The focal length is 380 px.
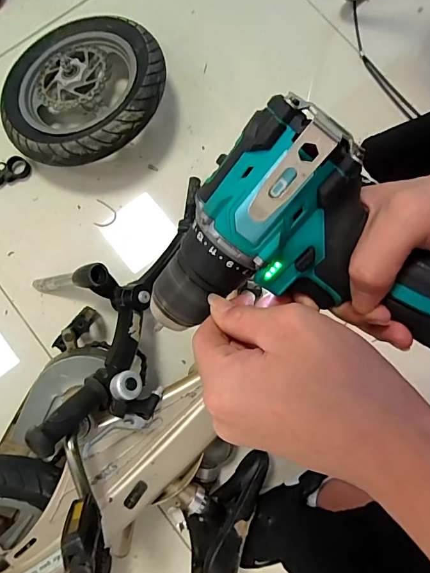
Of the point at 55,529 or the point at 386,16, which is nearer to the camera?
the point at 55,529

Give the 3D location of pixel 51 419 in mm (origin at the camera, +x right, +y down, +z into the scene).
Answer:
(-179, 144, 419)

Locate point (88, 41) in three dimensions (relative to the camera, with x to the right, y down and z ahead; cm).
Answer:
(-21.4, -41.4, 63.5)

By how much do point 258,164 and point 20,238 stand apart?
602mm

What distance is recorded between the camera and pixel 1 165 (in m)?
0.66

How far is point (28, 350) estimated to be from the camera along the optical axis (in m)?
0.63

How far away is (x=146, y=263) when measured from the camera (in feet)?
2.12

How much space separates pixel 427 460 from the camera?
0.461ft

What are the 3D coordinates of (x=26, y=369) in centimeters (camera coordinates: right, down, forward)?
(-30.8, 13.5, 62.5)

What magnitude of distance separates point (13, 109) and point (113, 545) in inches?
26.08

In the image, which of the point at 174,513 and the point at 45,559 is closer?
the point at 45,559

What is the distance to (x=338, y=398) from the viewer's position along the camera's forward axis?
0.15m

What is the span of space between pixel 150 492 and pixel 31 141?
1.781 ft

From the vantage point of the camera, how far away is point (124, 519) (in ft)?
1.58

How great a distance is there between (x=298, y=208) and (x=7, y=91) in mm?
660

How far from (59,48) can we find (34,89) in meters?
0.08

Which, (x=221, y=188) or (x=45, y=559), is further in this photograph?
(x=45, y=559)

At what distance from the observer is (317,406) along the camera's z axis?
154 millimetres

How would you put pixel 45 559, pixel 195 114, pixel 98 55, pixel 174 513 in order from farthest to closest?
pixel 195 114 → pixel 98 55 → pixel 174 513 → pixel 45 559

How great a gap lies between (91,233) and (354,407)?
0.60 m

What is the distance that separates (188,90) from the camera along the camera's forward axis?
0.71m

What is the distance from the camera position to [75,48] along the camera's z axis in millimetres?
630

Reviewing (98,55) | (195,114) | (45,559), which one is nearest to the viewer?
(45,559)
